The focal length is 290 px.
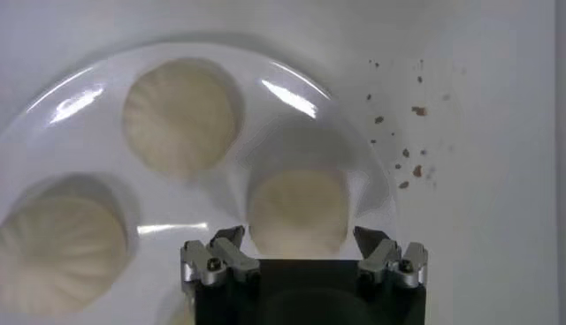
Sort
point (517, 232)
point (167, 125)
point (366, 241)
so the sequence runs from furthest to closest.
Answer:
point (517, 232) > point (167, 125) > point (366, 241)

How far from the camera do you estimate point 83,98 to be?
209 millimetres

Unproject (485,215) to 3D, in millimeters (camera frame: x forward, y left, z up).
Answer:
(272, -188, -49)

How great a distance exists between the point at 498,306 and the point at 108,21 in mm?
427

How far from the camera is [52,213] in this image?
21.6 cm

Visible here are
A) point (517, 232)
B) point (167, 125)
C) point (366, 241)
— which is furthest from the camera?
point (517, 232)

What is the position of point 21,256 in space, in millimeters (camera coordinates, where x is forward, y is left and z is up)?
(212, 195, -68)

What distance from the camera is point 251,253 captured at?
0.25m

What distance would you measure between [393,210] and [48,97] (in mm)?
288

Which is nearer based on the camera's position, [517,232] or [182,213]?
[182,213]

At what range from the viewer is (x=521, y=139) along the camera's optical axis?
0.907 ft

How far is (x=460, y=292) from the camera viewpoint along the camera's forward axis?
0.880 ft

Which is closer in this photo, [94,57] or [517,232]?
[94,57]

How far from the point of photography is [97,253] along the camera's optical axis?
0.735 ft

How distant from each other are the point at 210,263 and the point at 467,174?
245 mm

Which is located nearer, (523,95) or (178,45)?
(178,45)

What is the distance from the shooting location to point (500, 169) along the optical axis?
274mm

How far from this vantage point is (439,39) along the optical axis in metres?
0.27

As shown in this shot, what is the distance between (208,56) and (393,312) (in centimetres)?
20.9

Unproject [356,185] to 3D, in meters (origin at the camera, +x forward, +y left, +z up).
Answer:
(0.243, -0.059, -0.019)

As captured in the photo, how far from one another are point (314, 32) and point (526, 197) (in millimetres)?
256

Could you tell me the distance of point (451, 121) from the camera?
0.27 meters

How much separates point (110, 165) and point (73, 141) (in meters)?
0.03
